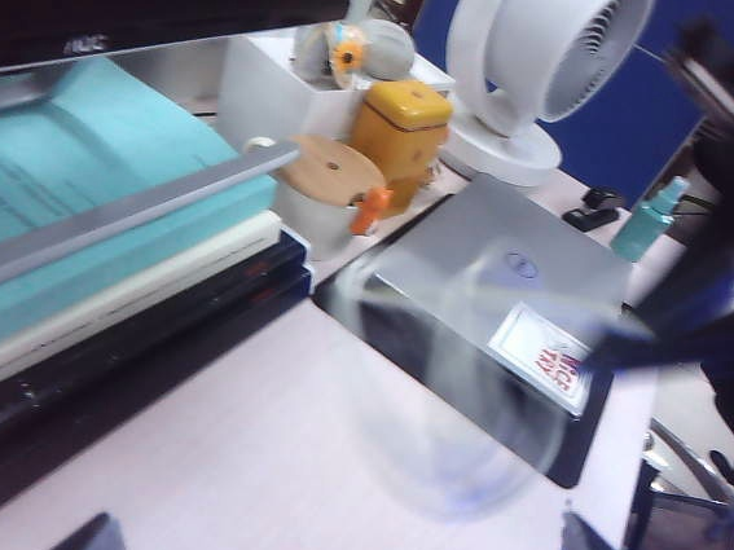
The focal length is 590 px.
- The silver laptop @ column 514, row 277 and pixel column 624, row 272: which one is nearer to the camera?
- It looks like the silver laptop @ column 514, row 277 is nearer.
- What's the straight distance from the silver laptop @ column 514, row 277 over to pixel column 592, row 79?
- ~33.9 centimeters
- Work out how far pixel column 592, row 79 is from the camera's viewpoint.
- It's about 77.3 centimeters away.
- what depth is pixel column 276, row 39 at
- It's 57.7 centimeters away.
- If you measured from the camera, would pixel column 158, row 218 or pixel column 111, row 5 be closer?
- I'd say pixel column 111, row 5.
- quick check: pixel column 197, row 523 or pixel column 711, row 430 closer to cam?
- Pixel column 197, row 523 is closer to the camera.
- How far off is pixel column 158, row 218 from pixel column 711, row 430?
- approx 169.4 centimeters
